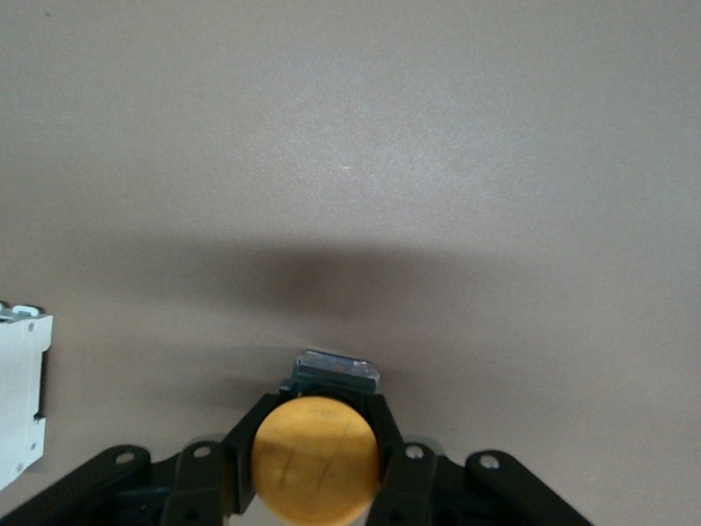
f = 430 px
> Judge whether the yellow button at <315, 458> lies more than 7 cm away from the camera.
yes
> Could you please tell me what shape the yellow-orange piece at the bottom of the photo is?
Round, like a disc
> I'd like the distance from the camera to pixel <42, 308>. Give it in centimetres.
approx. 19.8 cm
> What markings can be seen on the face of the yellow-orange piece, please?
Faint darker streaks
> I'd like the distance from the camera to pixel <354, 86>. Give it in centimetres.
approx. 18.6 cm
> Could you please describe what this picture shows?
A black gripper with a yellow-orange piece at its center is seen over a plain greyish surface with blurry shadows, and part of a white object is visible at the left edge.
